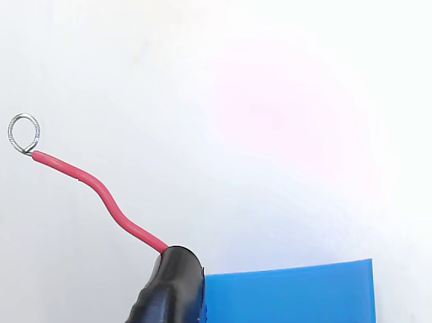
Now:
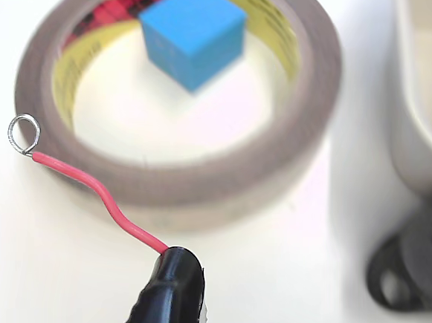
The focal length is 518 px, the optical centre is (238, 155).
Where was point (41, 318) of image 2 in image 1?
[149, 27]
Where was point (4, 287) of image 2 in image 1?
[90, 9]
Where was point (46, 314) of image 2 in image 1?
[156, 20]
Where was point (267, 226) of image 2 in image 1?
out of view
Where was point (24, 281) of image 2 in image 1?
out of view
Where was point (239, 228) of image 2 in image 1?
out of view
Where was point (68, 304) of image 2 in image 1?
out of view
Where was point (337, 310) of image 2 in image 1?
out of view
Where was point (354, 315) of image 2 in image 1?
out of view
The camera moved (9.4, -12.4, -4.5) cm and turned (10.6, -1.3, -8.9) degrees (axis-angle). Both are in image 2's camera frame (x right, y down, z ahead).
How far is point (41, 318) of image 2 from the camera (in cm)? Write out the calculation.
In image 1: (149, 27)
Lens distortion: too large to triangulate
Depth ≈ 28.2 cm
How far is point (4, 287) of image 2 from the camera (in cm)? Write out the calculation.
In image 1: (90, 9)
Lens distortion: too large to triangulate
Depth ≈ 28.8 cm
